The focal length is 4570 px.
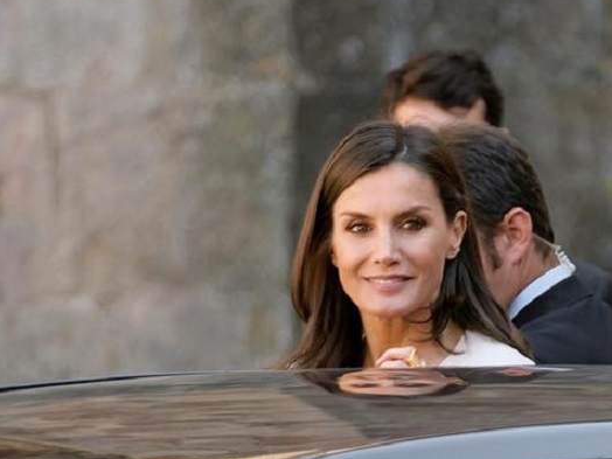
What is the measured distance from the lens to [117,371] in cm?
1509

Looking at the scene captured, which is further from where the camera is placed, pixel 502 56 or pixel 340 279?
pixel 502 56

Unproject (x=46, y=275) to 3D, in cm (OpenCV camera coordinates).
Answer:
(-86, 15, 1509)

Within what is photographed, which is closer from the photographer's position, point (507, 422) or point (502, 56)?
point (507, 422)

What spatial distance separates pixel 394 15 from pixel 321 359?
628cm

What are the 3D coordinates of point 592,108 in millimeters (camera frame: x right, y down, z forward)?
(964, -409, 15371)

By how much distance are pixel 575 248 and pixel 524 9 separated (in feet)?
2.76

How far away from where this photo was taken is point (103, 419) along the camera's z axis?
19.6 feet

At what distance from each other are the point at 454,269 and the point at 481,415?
340cm

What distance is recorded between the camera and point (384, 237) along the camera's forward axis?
8867mm

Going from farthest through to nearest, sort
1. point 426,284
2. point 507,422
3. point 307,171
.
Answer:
point 307,171 > point 426,284 > point 507,422

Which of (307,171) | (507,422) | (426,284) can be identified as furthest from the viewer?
(307,171)

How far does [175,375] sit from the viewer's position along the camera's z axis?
24.0 ft

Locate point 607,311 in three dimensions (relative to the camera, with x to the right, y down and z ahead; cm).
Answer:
(64, 17, 969)

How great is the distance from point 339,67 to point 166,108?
59 centimetres

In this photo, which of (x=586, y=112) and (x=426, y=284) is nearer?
(x=426, y=284)

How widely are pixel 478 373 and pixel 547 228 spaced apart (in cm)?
372

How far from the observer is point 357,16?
1515 cm

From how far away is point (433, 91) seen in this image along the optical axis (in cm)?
1206

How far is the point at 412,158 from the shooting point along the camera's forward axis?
29.8 ft

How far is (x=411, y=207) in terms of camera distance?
29.3 ft

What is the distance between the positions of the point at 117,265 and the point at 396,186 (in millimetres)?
6145

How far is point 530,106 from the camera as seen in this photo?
50.4 feet
